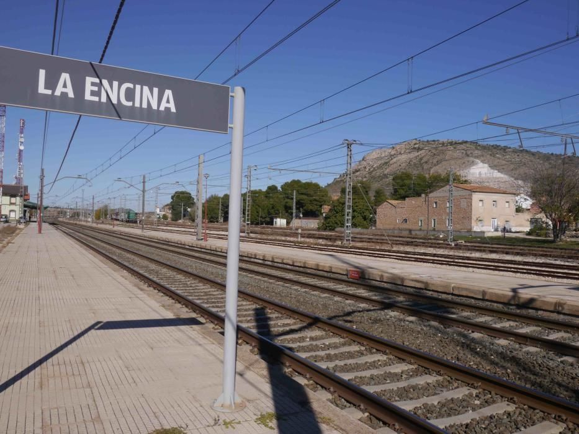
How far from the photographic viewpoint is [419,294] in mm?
12820

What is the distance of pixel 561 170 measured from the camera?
47375 millimetres

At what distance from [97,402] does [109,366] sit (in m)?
1.23

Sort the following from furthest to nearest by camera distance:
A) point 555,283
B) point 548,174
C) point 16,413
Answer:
1. point 548,174
2. point 555,283
3. point 16,413

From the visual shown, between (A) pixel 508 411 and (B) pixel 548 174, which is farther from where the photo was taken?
(B) pixel 548 174

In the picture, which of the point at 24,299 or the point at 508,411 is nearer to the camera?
the point at 508,411

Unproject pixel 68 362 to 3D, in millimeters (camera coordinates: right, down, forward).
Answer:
(-2773, 1827, 5938)

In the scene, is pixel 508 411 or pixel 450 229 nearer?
pixel 508 411

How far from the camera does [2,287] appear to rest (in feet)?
40.4

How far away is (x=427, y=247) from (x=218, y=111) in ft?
96.7

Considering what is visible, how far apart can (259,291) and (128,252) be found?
625 inches

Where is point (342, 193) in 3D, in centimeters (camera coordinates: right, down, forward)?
(847, -384, 7600)

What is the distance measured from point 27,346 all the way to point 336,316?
5574 millimetres

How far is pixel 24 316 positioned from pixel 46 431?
552 centimetres

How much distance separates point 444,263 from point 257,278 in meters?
9.12

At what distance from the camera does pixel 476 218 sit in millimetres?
62062

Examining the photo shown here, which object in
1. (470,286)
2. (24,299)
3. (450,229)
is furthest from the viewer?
(450,229)

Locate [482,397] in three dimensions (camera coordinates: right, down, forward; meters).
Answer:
(2.13, 2.00, 5.22)

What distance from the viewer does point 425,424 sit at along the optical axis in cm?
413

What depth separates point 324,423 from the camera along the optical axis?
4.45 m

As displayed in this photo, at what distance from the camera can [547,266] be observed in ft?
65.6

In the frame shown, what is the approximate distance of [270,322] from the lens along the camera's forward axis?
923 centimetres

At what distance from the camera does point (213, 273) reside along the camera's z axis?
17406 mm
